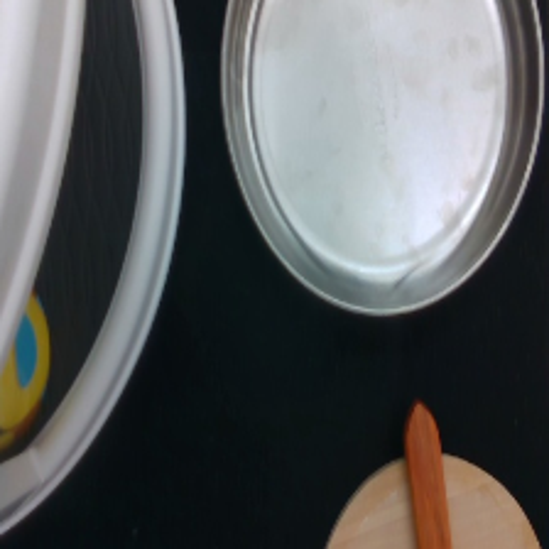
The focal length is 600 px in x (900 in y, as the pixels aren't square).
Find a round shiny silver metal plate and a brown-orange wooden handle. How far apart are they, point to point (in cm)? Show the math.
Round shiny silver metal plate: at (381, 148), depth ≈ 32.3 cm
Brown-orange wooden handle: at (427, 476), depth ≈ 31.1 cm
Offset in the image plane ≈ 11.6 cm
Depth offset = 32.3 − 31.1 = 1.2 cm
Distance = √(offset in the image plane² + depth offset²) = √(11.6² + 1.2²) = 11.7 cm
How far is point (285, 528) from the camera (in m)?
0.32
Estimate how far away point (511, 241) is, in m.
0.32
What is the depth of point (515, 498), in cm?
31.9
